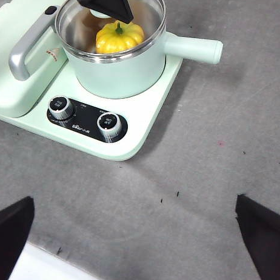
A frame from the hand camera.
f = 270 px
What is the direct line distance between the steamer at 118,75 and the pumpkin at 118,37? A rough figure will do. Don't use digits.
seventy-five millimetres
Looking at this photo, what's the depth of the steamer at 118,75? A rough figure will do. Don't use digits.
three hundred eighty-four millimetres
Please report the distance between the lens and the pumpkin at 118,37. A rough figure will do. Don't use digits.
four hundred nineteen millimetres
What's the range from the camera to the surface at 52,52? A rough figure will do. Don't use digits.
four hundred forty-five millimetres
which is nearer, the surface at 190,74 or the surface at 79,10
the surface at 79,10
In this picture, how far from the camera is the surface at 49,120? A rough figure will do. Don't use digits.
four hundred nineteen millimetres
